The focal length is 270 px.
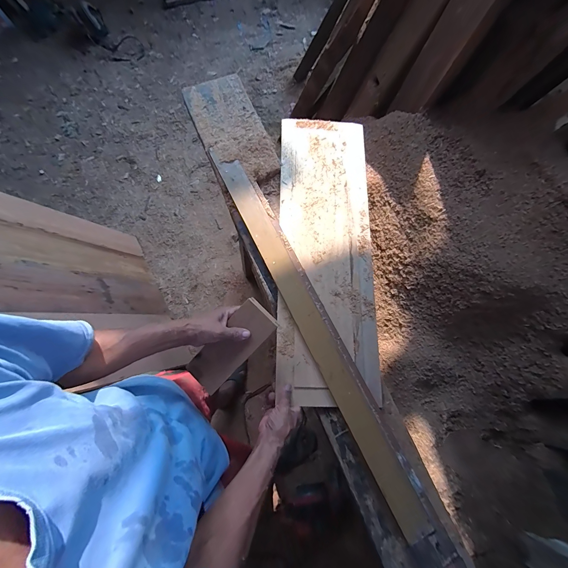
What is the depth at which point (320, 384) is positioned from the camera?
0.618 m

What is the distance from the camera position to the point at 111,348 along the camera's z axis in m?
0.450

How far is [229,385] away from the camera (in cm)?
123.3

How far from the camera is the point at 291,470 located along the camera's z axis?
46.33 inches

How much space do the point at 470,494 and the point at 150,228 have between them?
1863 mm

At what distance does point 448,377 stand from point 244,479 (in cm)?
79.0

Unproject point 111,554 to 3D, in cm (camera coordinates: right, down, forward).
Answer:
(-13.9, 21.7, 21.8)

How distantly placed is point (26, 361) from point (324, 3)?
9.379ft

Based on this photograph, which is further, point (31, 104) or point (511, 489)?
point (31, 104)

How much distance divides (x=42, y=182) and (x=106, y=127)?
50.8 cm

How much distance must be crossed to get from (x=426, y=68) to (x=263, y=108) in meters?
1.178

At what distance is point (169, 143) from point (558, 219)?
1879 millimetres

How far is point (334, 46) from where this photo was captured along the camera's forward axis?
1.063 m

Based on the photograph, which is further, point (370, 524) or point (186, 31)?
point (186, 31)

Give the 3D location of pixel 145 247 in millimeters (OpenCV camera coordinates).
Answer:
(-761, -199, 1491)

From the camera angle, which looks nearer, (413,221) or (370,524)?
(370,524)

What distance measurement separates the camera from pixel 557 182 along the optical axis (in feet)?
2.316

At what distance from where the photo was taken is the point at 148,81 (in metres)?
1.836

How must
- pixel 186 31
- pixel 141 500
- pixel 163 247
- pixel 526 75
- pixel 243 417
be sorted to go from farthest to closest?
pixel 186 31, pixel 163 247, pixel 243 417, pixel 526 75, pixel 141 500

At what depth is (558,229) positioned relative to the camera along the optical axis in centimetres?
72.2

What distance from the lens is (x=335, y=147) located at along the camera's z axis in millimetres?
797

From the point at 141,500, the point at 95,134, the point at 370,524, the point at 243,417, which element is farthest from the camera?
the point at 95,134

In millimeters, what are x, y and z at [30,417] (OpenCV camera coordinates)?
(-217, 115, 232)
